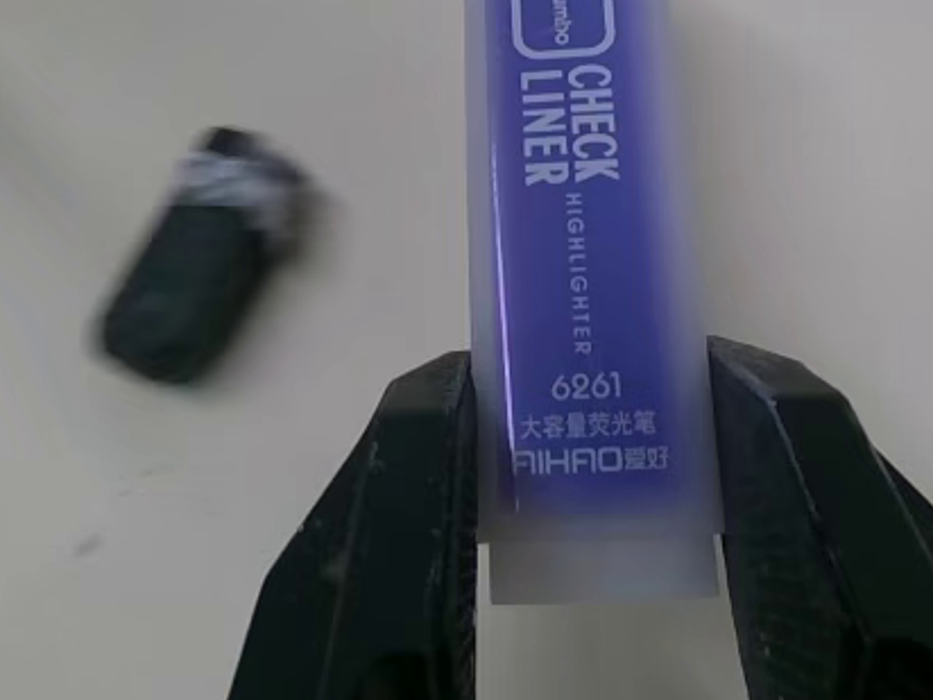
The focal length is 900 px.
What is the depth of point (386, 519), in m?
0.07
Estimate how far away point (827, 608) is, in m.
0.06
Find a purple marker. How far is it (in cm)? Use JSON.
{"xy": [596, 454], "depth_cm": 8.8}
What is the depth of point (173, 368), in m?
0.14
